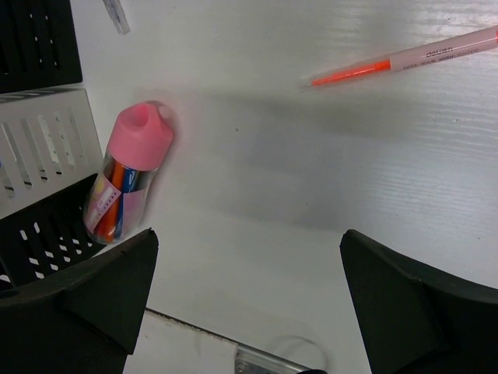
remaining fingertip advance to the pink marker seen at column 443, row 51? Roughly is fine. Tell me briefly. 8 cm.
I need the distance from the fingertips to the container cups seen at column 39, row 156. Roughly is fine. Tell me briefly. Estimated at 19 cm.
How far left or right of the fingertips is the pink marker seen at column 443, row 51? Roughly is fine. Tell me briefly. 10 cm right, approximately.
